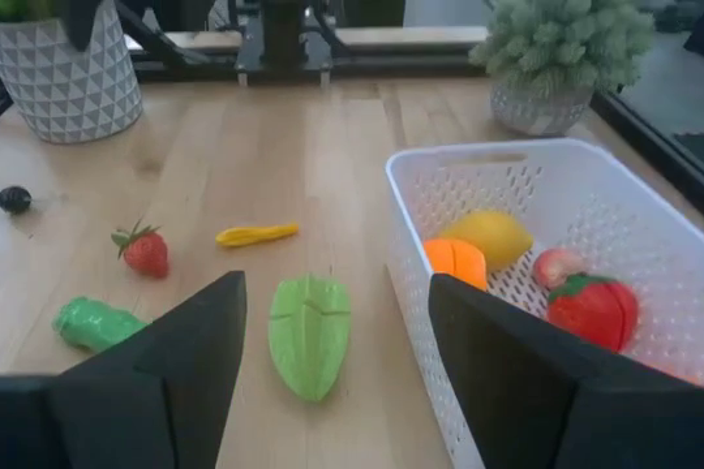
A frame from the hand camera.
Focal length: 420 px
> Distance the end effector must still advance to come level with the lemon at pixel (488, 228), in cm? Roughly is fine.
17 centimetres
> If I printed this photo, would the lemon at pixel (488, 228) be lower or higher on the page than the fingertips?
higher
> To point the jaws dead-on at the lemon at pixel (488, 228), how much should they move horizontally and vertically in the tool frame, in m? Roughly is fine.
0.12 metres to the right, 0.04 metres down
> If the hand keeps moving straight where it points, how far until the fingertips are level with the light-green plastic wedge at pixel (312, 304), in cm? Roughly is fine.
12 centimetres
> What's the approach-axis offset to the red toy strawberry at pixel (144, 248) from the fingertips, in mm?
188 millimetres
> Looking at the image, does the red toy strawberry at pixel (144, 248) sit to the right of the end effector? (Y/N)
N
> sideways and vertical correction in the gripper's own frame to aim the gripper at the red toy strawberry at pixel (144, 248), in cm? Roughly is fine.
12 centimetres to the left, 6 centimetres down
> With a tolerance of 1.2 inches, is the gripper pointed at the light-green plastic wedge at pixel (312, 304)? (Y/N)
N
